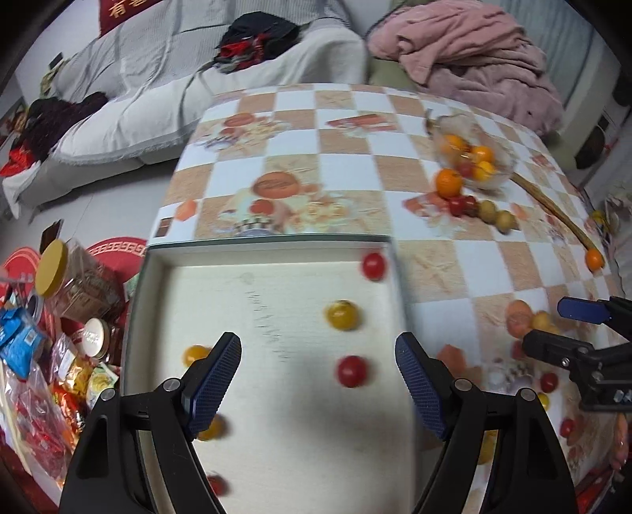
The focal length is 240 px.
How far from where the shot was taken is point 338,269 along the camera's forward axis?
8.11 inches

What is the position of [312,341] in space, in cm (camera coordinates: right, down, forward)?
(-0.4, 5.4, 17.8)

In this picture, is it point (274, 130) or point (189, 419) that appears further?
point (274, 130)

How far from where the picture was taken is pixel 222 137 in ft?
0.97

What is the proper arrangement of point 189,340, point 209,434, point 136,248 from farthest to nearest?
point 136,248 > point 189,340 > point 209,434

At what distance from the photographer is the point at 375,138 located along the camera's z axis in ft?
0.97

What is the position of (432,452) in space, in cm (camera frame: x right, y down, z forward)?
(9.3, 14.8, 14.0)

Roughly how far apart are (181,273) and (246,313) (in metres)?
0.08

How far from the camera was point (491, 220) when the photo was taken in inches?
8.95

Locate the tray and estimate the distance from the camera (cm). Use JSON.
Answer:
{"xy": [156, 285], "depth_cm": 18.8}

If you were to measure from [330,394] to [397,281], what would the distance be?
95 millimetres

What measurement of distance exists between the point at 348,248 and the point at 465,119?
0.952 feet

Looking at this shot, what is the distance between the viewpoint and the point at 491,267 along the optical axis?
8.36 inches

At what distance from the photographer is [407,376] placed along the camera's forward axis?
9.6 centimetres

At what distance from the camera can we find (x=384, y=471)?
0.13m

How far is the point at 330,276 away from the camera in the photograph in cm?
20.3

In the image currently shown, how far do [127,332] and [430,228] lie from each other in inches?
11.55

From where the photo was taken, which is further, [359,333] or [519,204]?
[519,204]
